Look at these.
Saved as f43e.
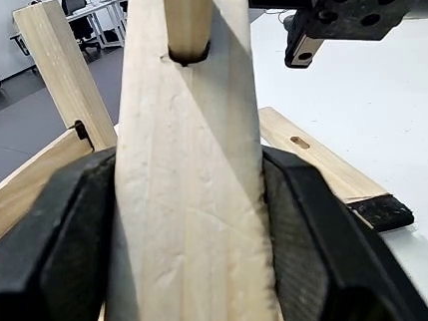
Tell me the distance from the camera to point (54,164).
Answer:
Around 9.0 inches.
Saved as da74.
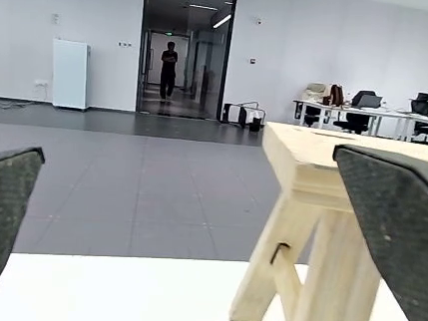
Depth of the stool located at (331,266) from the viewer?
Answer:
Around 6.9 inches.
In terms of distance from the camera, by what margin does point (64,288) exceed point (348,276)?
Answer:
Around 8.0 inches.
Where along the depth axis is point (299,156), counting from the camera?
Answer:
Around 6.9 inches.
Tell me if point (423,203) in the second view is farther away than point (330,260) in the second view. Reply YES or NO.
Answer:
NO.
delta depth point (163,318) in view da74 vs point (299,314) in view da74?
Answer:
Around 6.4 inches.
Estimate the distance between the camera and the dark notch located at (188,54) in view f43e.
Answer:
Around 3.4 inches.
